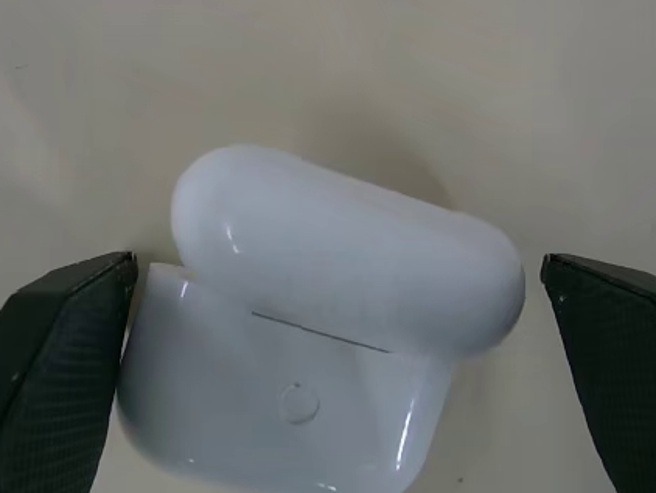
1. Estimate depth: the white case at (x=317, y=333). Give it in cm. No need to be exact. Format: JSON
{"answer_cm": 9}
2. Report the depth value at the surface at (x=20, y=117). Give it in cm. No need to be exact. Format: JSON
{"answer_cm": 10}
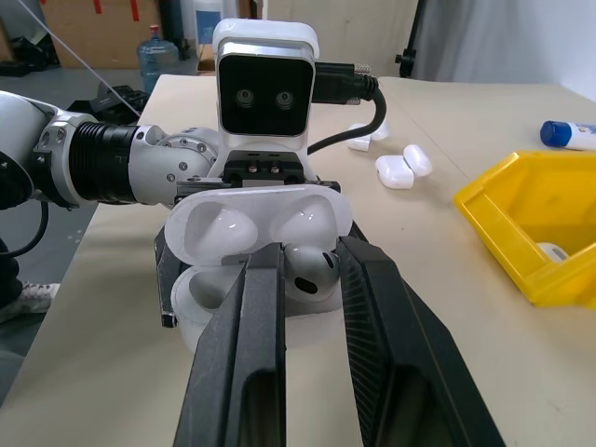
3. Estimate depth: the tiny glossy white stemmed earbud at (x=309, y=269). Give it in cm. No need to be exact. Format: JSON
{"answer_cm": 10}
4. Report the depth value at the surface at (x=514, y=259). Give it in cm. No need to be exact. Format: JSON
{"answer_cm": 28}
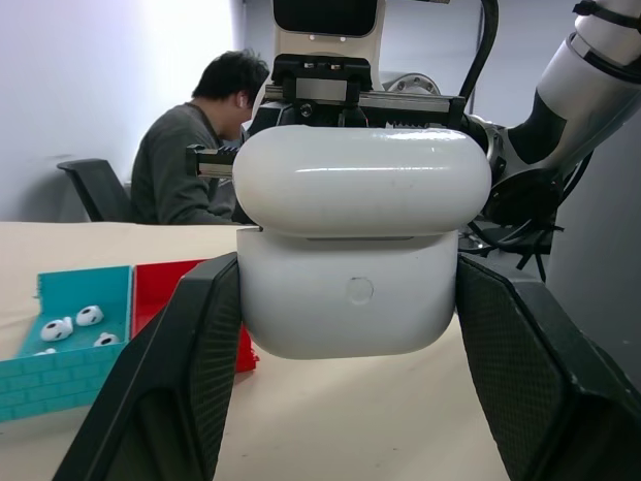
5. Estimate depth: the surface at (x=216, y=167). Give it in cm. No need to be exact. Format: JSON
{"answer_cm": 17}
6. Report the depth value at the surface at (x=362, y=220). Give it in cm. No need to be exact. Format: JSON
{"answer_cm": 8}
